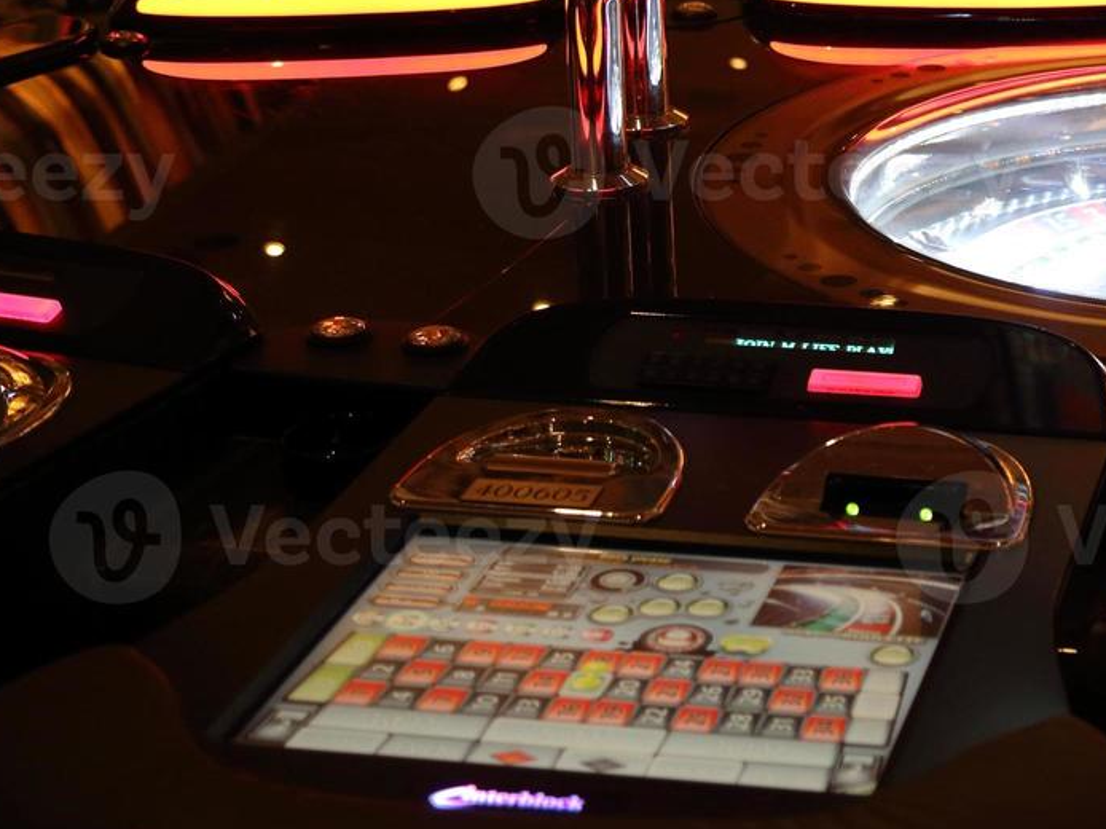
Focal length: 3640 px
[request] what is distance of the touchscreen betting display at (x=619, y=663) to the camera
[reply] It's 2.34 m away.
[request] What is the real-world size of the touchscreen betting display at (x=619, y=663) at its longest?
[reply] Somewhere around 0.42 m.
